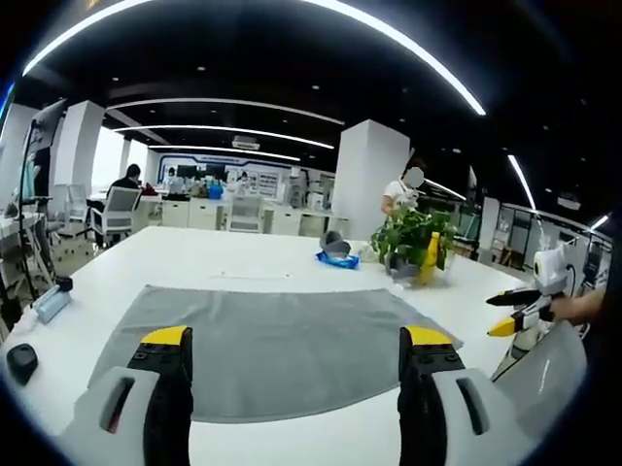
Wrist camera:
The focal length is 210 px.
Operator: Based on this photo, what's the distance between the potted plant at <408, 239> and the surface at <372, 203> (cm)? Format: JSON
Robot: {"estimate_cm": 284}
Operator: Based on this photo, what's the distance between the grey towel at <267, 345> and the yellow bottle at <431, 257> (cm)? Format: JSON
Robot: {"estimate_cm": 66}
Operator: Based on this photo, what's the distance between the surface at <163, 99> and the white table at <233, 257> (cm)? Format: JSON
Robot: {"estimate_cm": 423}
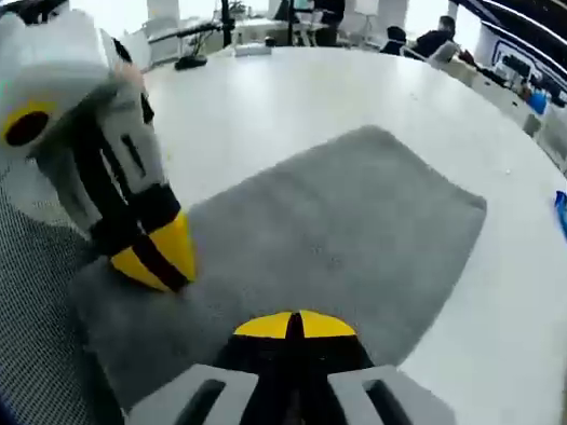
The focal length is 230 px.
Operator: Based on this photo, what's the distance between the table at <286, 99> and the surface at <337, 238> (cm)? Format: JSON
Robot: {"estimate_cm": 26}
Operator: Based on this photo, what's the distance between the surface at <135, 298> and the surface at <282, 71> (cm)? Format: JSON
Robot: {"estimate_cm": 50}
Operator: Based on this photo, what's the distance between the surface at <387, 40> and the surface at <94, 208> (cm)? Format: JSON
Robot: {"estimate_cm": 324}
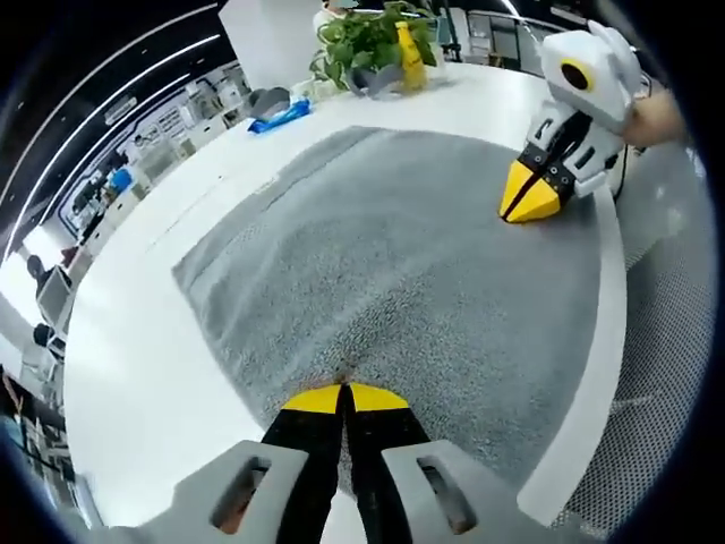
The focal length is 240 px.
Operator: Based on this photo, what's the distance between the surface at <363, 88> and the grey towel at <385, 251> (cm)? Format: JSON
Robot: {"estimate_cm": 57}
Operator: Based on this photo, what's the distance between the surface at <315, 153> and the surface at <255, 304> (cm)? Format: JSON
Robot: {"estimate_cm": 24}
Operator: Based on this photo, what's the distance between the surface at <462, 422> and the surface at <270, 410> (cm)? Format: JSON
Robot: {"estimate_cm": 11}
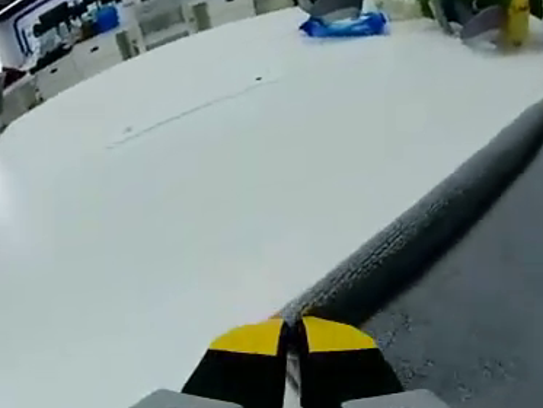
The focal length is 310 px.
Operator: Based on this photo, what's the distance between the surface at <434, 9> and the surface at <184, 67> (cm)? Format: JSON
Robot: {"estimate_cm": 54}
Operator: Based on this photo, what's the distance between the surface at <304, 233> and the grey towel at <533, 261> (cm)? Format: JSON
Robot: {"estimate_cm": 15}
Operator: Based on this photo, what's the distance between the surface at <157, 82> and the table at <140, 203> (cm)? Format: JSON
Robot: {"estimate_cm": 36}
